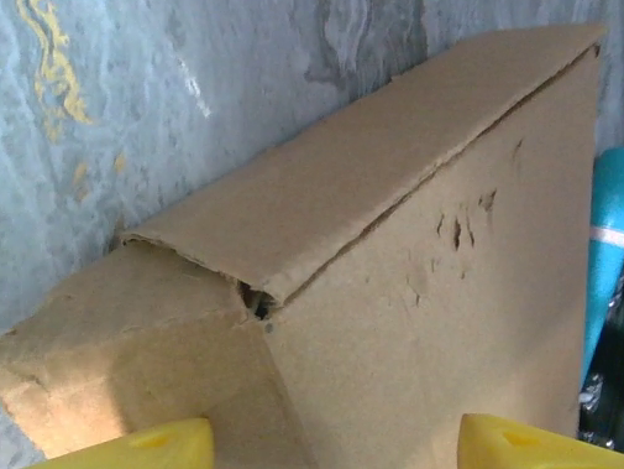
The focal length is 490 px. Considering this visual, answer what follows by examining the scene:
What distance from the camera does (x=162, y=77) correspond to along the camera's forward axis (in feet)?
0.373

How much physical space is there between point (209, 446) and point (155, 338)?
0.088 feet

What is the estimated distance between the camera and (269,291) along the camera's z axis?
3.01 inches

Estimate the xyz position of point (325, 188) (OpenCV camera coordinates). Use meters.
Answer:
(0.003, -0.010, 0.103)

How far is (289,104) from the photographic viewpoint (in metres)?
0.142

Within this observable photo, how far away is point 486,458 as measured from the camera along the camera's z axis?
0.074m

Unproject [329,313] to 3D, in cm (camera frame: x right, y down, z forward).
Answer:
(0.3, 1.4, 8.4)

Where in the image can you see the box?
(418, 296)

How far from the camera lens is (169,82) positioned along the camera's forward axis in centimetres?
11.5

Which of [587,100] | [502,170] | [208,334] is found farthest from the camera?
[587,100]

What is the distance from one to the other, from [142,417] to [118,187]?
51mm

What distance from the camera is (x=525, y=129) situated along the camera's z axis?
0.124 m

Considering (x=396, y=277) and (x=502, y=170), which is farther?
(x=502, y=170)

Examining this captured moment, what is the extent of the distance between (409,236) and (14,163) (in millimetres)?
78

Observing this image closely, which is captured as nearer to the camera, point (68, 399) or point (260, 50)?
point (68, 399)

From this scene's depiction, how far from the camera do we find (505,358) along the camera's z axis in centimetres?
14.7

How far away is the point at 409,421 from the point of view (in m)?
0.109

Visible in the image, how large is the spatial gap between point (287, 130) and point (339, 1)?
0.043m
